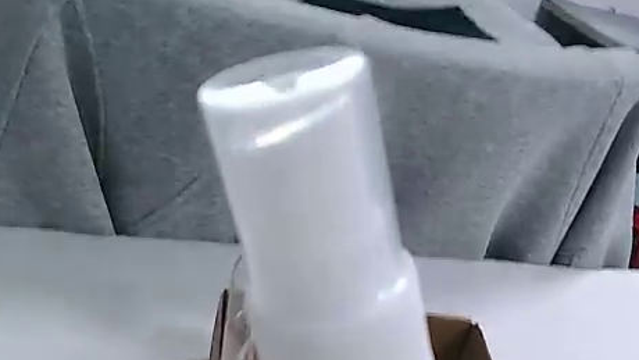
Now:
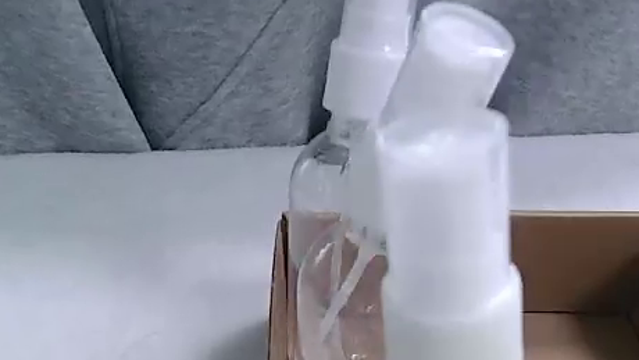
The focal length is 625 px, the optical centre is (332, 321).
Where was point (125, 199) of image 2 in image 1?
[94, 269]
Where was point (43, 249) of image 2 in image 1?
[31, 300]
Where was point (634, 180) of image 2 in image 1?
[468, 292]
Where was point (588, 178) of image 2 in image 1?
[436, 288]
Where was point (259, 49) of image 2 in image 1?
[209, 176]
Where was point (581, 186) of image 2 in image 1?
[431, 293]
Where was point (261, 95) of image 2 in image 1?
[207, 205]
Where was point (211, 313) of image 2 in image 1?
[157, 358]
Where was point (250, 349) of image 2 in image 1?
out of view
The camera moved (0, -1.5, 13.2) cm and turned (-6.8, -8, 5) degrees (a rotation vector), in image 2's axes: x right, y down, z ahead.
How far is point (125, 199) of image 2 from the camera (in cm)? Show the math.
Match in image 1: (94, 269)
Lens distortion: small
Corrected for the turn = (94, 269) rotated by (6.8, 8, -5) degrees = (180, 214)
Parallax in x = 180 - 125 = 55 px
Pixels from centre = 180 - 332 = -152 px
Depth = (focal length · move right - pixels from centre · move ahead) / parallax = (625 · 0 - (-152) · 13.2) / 55 = (0 - (-2006.4)) / 55 = 2006.4 / 55 = 36.5 cm
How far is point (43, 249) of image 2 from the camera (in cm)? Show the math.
Match in image 1: (31, 300)
Lens distortion: small
Corrected for the turn = (31, 300) rotated by (6.8, 8, -5) degrees = (127, 250)
Parallax in x = 127 - 43 = 84 px
Pixels from centre = 127 - 332 = -205 px
Depth = (focal length · move right - pixels from centre · move ahead) / parallax = (625 · 0 - (-205) · 13.2) / 84 = (0 - (-2706)) / 84 = 2706 / 84 = 32.2 cm
